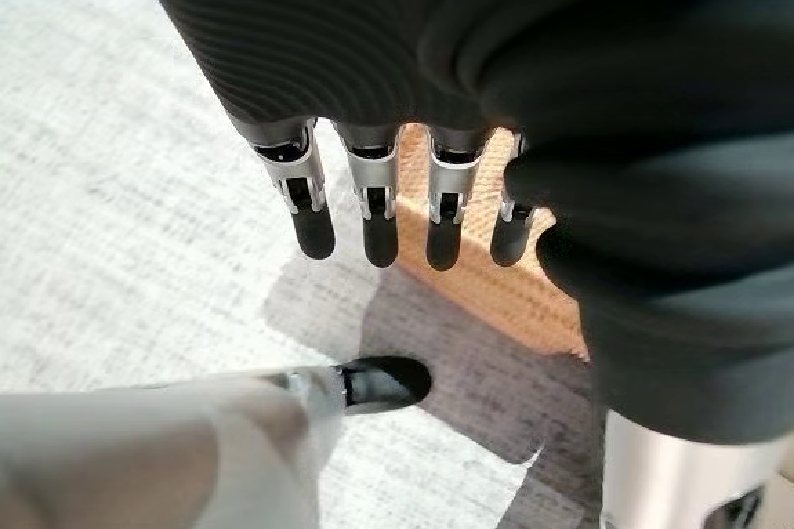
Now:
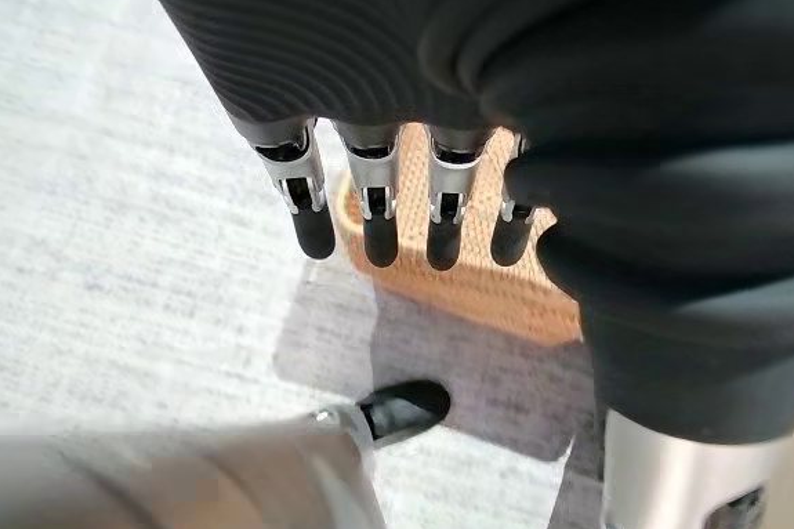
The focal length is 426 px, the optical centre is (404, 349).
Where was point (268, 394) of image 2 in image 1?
[252, 338]
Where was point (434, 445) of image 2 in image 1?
[406, 423]
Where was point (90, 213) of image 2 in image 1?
[106, 113]
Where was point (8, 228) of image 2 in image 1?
[19, 109]
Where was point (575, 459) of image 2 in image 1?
[538, 466]
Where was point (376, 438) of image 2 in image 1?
[350, 404]
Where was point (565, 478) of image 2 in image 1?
[525, 482]
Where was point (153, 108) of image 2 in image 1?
hidden
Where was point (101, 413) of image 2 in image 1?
[78, 320]
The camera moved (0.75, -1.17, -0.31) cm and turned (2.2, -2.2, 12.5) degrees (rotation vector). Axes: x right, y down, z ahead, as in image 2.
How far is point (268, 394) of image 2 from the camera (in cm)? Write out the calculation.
Same point in image 1: (252, 338)
Lens distortion: small
Without the rotation = (252, 338) rotated by (-2.2, 2.2, -12.5) degrees = (273, 385)
Parallax in y = 385 - 394 = -9 px, too small to triangulate
Depth ≈ 54.8 cm
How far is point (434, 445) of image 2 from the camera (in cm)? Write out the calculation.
Same point in image 1: (406, 423)
Lens distortion: small
Without the rotation = (406, 423) rotated by (-2.2, 2.2, -12.5) degrees = (440, 436)
Parallax in y = 436 - 445 = -9 px, too small to triangulate
Depth ≈ 54.3 cm
